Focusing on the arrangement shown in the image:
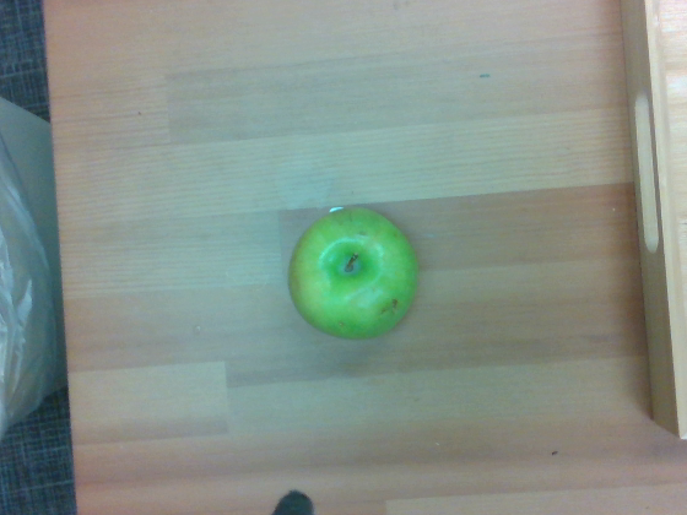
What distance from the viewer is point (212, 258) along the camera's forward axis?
0.431 m

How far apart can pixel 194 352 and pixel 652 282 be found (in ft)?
0.847

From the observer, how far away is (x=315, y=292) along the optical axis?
1.284 feet

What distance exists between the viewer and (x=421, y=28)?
1.398 feet

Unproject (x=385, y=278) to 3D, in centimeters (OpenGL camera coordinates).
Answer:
(2.2, -1.1, -39.4)

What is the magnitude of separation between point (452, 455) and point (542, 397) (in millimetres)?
61

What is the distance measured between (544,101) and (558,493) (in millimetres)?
221

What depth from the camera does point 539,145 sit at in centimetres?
42.3

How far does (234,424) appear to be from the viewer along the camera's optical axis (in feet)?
1.408

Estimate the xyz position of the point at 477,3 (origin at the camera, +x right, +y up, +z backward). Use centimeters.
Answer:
(7.7, 14.6, -42.6)

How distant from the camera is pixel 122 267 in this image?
0.433m

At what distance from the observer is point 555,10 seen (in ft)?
1.395

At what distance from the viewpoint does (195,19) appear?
43.2 centimetres

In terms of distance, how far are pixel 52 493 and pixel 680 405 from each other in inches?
37.52

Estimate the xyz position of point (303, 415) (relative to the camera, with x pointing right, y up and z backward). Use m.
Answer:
(-0.023, -0.090, -0.428)

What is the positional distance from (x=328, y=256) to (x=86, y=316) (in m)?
0.151

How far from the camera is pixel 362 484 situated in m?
0.426

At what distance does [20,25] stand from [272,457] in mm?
856
